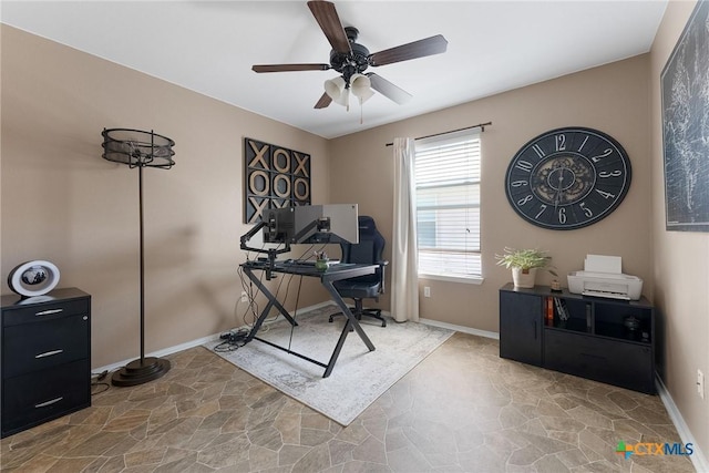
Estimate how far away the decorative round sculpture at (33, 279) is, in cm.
185.6
